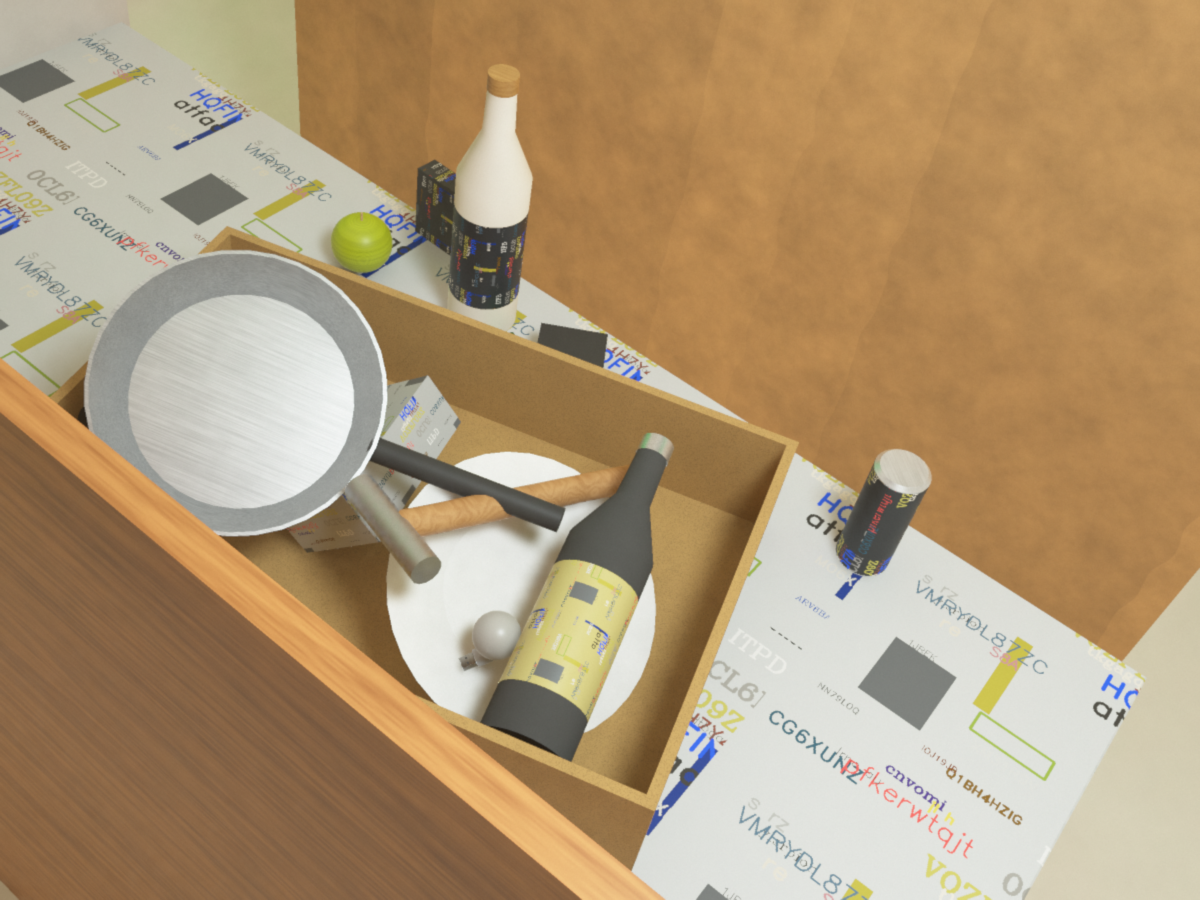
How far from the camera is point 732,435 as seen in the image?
45.91 inches

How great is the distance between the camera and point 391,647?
1.084 meters

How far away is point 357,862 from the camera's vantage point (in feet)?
1.928

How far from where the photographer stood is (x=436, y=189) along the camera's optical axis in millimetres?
1394

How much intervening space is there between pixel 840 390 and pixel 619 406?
55.4 cm

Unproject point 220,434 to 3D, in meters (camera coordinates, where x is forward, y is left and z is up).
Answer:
(1.062, 0.322, 0.013)

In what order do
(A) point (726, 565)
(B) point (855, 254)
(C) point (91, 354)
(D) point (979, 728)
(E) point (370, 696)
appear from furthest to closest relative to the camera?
(B) point (855, 254) > (A) point (726, 565) > (D) point (979, 728) > (C) point (91, 354) > (E) point (370, 696)

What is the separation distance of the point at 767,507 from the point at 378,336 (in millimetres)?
434

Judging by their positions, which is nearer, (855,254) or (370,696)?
(370,696)

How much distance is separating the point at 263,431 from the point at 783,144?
75.4 centimetres

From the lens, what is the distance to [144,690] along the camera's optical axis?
656 mm

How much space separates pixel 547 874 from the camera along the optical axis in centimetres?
45.4

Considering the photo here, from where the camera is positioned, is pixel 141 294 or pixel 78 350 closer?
pixel 141 294

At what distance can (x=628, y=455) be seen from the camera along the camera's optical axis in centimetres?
123.7

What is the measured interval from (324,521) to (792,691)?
439 mm

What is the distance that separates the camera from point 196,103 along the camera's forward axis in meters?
1.569

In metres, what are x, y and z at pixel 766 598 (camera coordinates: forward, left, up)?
(1.180, -0.157, -0.140)
